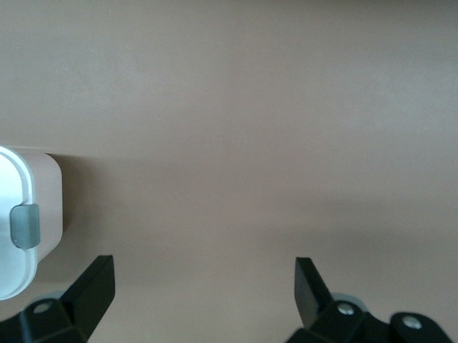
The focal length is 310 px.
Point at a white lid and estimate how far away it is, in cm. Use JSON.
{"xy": [5, 212], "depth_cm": 44.3}
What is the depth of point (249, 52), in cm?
57.3
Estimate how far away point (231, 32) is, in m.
0.569
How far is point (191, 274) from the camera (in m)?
0.611
